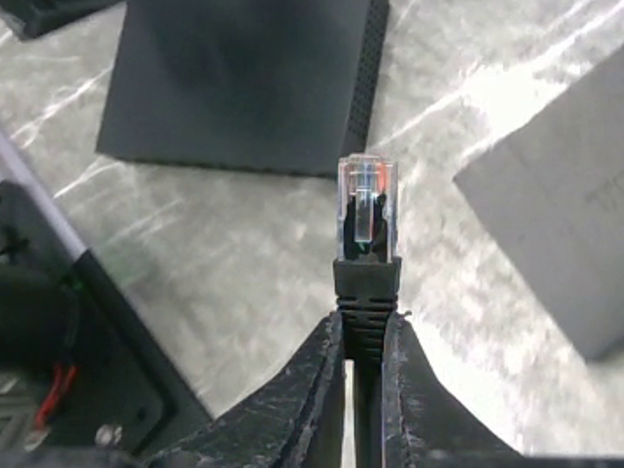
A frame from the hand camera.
<question>How much further away from here is the spot at pixel 354,361 than the spot at pixel 207,460? Answer in centimeters.</question>
<answer>5.8 cm</answer>
<question>If you measured straight from the spot at pixel 90,39 to the spot at pixel 556,309 with a ruler, what would you get? Answer in centimeters.</question>
<answer>34.7 cm</answer>
<question>Find the distance between the spot at pixel 326,297 and the camera. Answer in centimeters.</question>
<answer>35.2 cm</answer>
